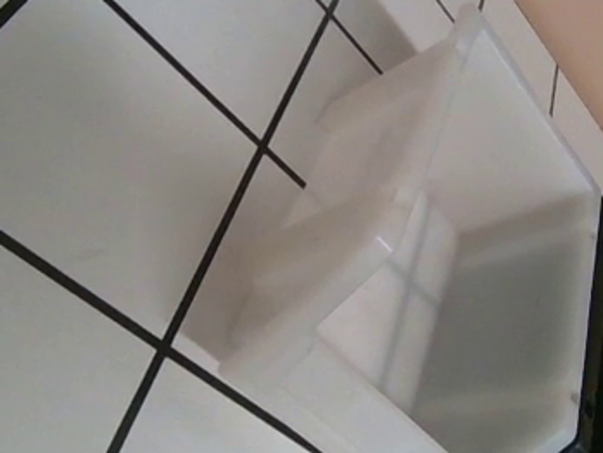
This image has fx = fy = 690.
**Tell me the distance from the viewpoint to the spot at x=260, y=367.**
approx. 21.8 cm

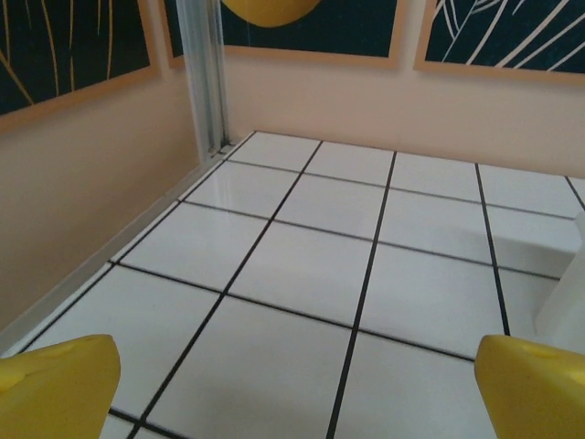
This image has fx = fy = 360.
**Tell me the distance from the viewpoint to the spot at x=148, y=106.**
approx. 41.4 cm

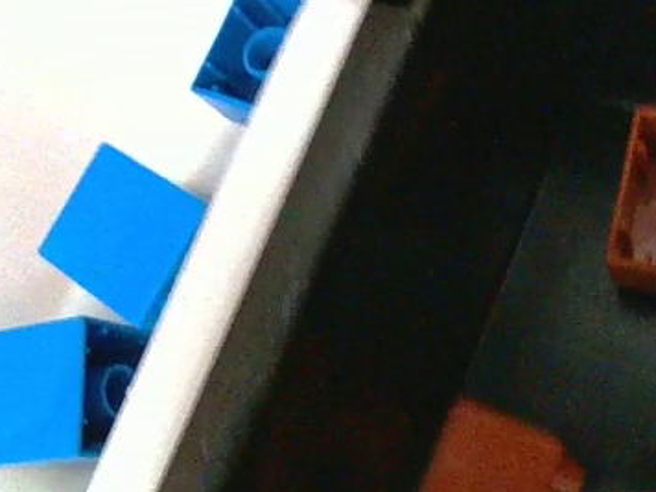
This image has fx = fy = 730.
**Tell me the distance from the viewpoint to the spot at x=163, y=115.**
approx. 22.0 cm

